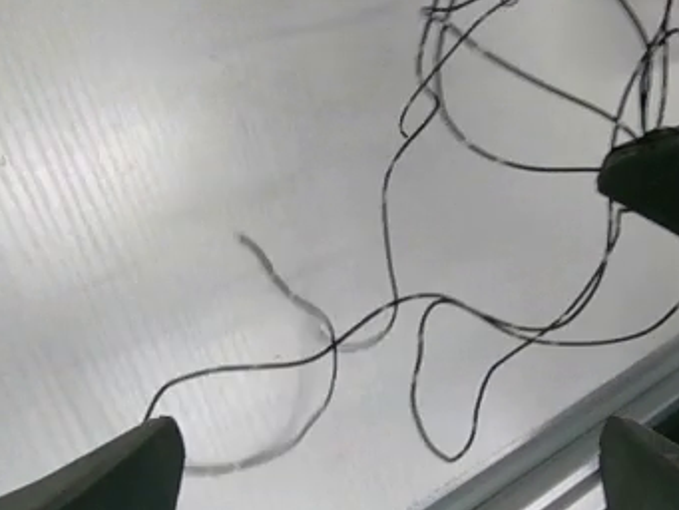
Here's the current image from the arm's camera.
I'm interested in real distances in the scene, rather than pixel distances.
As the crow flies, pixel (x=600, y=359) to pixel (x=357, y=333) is 17 cm.
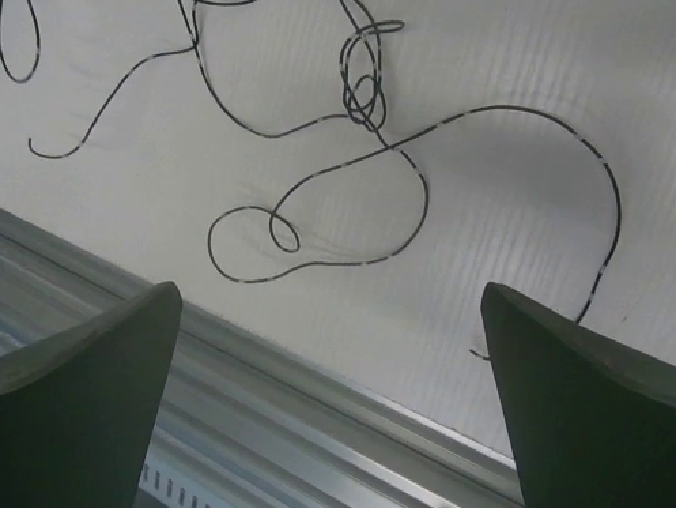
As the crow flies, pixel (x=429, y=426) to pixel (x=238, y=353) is 12 cm.
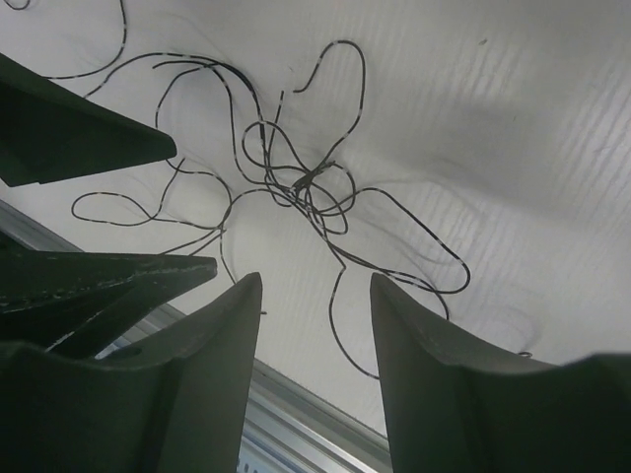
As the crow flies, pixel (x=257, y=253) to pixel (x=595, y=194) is 20 cm.
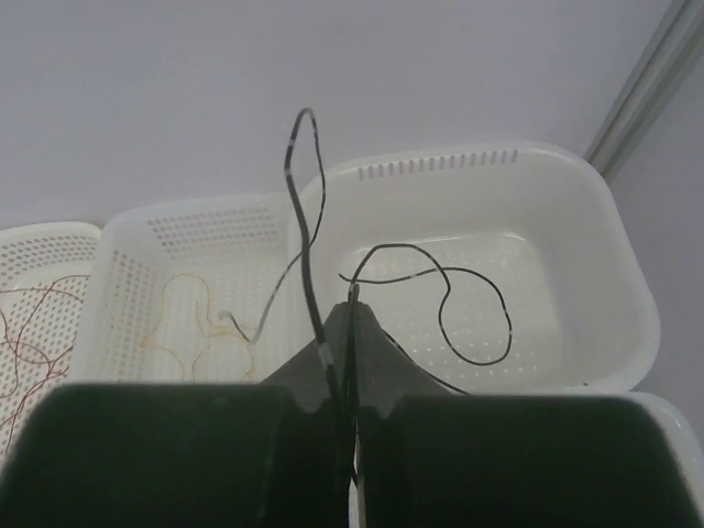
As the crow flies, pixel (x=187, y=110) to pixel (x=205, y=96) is 3 cm.
